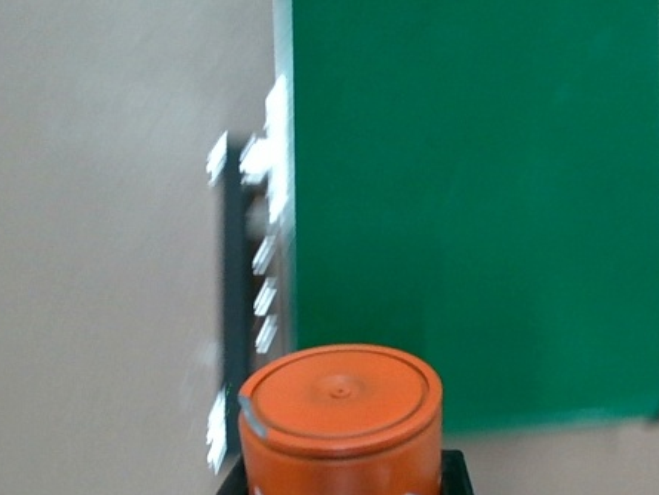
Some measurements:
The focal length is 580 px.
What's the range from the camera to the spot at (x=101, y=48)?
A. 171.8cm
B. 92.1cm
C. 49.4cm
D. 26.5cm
D
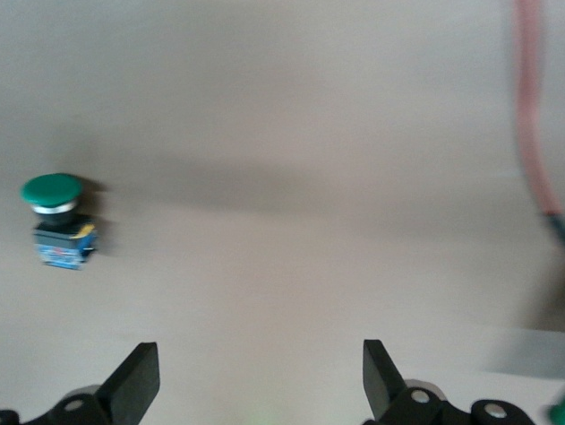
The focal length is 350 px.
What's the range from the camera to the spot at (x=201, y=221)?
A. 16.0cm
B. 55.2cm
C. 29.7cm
C
